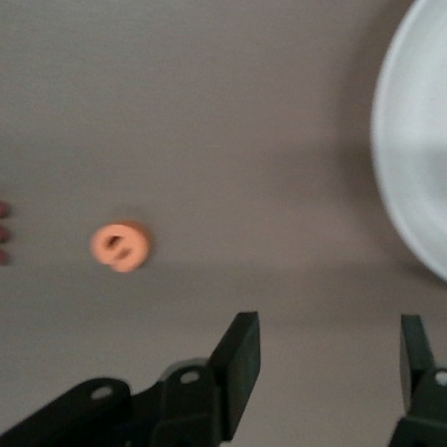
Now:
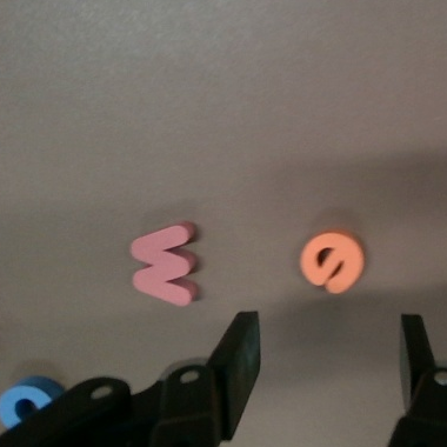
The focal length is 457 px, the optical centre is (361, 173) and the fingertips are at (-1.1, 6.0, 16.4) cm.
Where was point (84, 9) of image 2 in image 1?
out of view
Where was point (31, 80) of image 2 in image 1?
out of view
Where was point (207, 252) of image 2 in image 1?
[14, 227]
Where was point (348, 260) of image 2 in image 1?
[134, 248]
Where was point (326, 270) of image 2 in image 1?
[113, 254]
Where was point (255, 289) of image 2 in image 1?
[55, 262]
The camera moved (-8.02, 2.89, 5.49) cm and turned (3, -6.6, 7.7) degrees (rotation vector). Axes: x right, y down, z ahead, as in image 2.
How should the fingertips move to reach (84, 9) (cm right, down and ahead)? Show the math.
Match in image 1: out of view, so can't triangulate
Depth ≈ 18.0 cm
Right of the camera ≈ -11.1 cm
Down from the camera ≈ -6.5 cm
From the fingertips = (right, down, depth) − fingertips = (-11.1, -6.5, 18.0) − (-1.1, 6.0, 16.4) = (-10.0, -12.5, 1.6) cm
Between the fingers? no
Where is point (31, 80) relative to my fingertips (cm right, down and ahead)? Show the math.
Match in image 1: out of view, so can't triangulate
Depth ≈ 18.4 cm
Right of the camera ≈ -13.5 cm
Down from the camera ≈ -3.8 cm
From the fingertips = (right, down, depth) − fingertips = (-13.5, -3.8, 18.4) − (-1.1, 6.0, 16.4) = (-12.4, -9.8, 2.0) cm
Between the fingers? no
